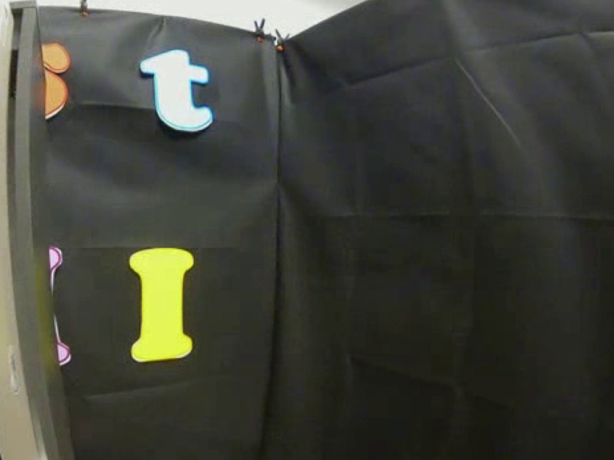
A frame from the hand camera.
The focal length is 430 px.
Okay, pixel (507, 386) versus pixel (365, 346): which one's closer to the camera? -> Pixel (507, 386).
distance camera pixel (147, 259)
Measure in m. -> 0.946 metres.
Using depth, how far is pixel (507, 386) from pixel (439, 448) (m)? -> 0.221 metres.
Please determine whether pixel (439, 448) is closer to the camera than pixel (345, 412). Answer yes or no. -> Yes.
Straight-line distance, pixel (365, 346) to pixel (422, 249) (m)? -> 0.287 metres.
